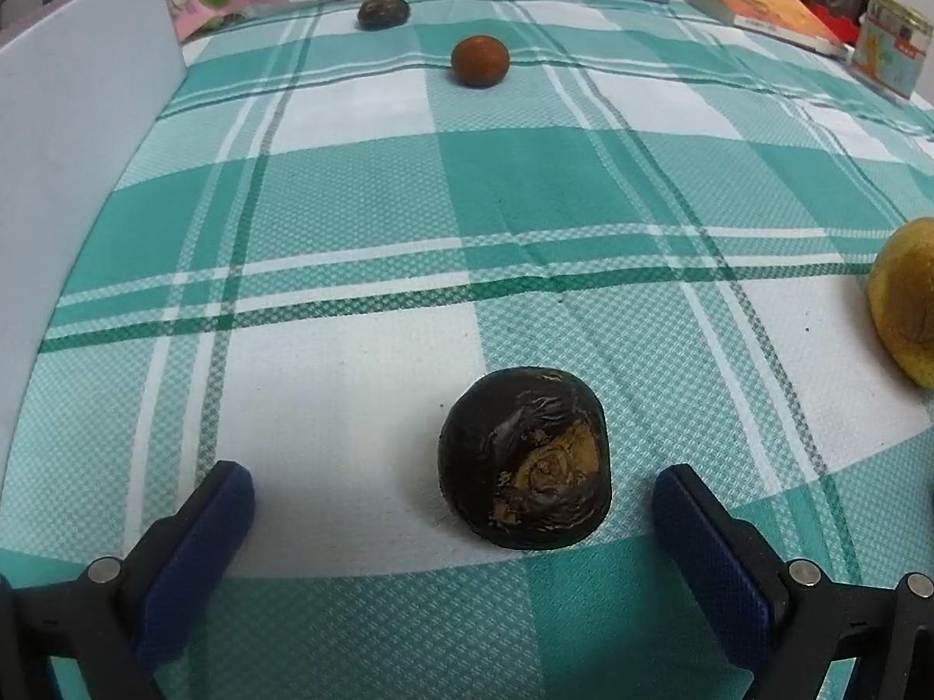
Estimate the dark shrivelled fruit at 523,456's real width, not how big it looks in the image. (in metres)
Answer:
0.036
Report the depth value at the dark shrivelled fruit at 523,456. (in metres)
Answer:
0.092
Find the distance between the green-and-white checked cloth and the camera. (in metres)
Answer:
0.183
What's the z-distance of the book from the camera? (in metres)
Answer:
0.386
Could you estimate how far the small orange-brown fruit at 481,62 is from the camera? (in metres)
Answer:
0.227
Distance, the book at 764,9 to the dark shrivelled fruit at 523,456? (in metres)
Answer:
0.620
